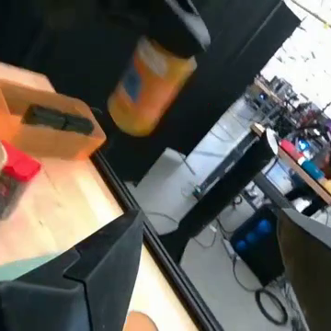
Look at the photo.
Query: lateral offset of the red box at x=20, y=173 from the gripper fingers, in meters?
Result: 0.208 meters left.
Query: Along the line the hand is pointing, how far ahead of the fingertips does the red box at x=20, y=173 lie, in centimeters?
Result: 24.2 centimeters.
